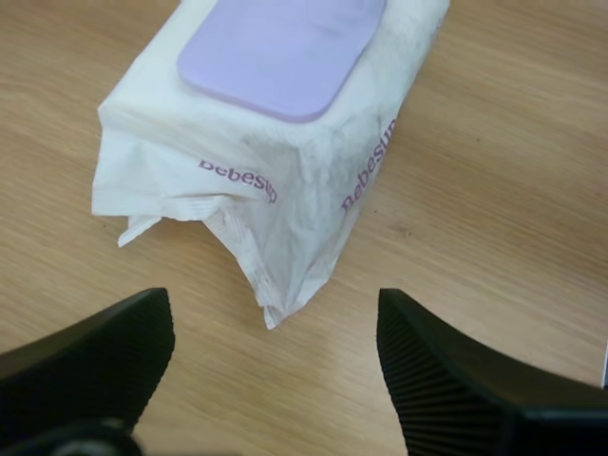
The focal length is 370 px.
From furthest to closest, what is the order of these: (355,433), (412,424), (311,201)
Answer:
(355,433) → (311,201) → (412,424)

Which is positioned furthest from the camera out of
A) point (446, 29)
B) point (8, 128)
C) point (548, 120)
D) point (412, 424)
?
point (446, 29)

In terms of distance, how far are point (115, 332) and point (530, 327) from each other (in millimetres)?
204

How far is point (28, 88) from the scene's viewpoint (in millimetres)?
232

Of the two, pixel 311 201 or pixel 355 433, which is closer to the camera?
pixel 311 201

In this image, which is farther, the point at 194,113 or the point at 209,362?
the point at 209,362

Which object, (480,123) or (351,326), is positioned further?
(480,123)

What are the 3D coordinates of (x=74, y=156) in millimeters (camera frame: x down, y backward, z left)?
(-42, -218, 141)

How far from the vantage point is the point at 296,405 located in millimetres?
180

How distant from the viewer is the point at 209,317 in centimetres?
19.1

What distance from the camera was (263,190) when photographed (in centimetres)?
16.4

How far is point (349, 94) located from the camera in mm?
155

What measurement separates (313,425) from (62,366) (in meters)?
0.138

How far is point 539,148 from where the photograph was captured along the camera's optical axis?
242 millimetres

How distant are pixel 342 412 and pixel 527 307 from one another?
0.118 m

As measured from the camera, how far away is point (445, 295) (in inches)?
8.03

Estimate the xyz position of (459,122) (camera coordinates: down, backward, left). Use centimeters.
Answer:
(-7.0, -24.6, -9.9)

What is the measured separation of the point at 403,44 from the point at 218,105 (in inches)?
3.65

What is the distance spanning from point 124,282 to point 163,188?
6.6 centimetres

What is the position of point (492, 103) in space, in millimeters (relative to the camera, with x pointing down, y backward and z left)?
(-85, -253, -125)

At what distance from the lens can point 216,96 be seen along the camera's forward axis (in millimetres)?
149

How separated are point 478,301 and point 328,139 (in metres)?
0.129

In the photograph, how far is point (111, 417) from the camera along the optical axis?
0.085 m
